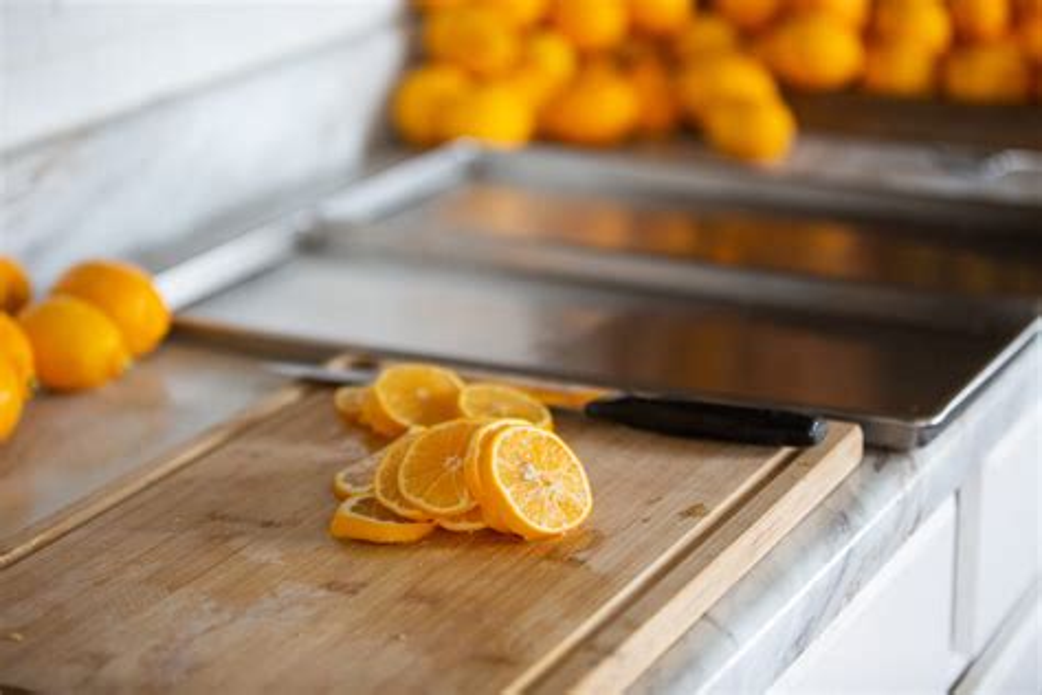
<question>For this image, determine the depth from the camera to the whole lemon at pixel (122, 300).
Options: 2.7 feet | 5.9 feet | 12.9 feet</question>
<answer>5.9 feet</answer>
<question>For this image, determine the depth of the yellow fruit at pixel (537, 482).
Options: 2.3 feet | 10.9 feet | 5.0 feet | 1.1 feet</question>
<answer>5.0 feet</answer>
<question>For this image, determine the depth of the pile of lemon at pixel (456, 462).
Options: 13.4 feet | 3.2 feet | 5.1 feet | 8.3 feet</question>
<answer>5.1 feet</answer>
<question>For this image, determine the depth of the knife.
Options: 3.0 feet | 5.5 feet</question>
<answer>5.5 feet</answer>
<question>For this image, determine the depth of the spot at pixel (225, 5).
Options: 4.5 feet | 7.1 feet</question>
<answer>7.1 feet</answer>
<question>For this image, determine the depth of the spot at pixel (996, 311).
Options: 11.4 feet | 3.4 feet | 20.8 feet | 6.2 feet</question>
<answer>6.2 feet</answer>
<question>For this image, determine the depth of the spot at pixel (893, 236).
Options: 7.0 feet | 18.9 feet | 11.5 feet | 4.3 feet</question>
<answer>7.0 feet</answer>
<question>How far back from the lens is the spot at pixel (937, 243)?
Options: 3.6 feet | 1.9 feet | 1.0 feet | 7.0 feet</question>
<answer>7.0 feet</answer>
